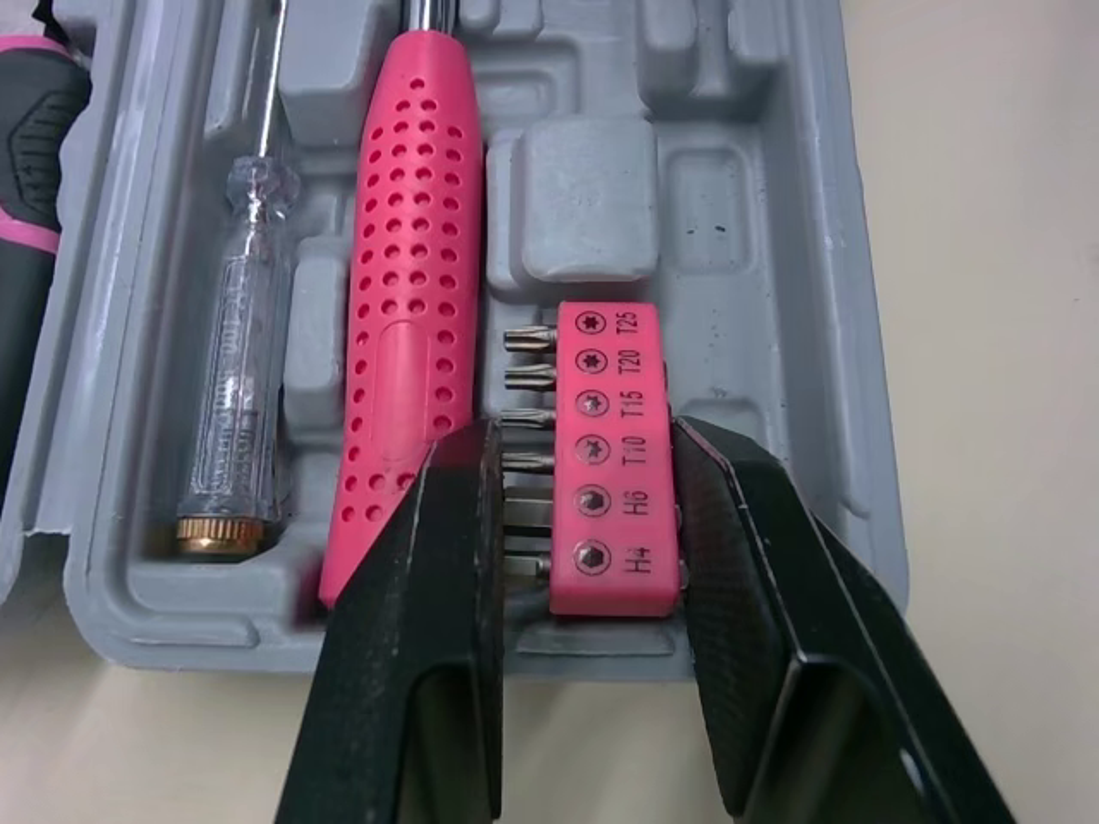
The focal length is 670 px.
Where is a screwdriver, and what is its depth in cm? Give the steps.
Position in the image: (421, 163)
Endpoints: (350, 298), (476, 310)
Span in the image = sqrt((476 - 350)^2 + (310 - 298)^2) = 127 px
Physical span: about 2.1 cm
Depth = focal length * physical span / span in the image = 670 * 2.1 / 127 = 11.1 cm
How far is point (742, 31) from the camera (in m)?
0.117
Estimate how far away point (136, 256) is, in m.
0.110
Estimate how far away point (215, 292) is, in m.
0.120
